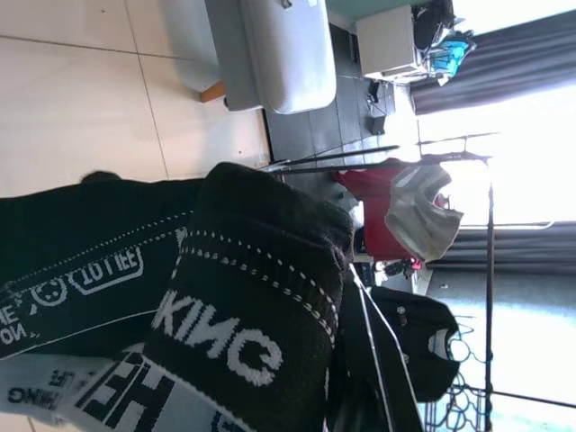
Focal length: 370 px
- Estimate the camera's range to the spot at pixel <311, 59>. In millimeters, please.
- around 1163 mm
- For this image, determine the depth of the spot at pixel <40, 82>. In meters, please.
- around 0.811 m
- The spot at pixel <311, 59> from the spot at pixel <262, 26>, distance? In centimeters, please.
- around 24.7 cm
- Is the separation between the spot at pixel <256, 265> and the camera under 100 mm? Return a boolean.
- true
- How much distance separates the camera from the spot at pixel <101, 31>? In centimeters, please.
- around 90.2 cm
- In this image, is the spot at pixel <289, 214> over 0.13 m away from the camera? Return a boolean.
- false
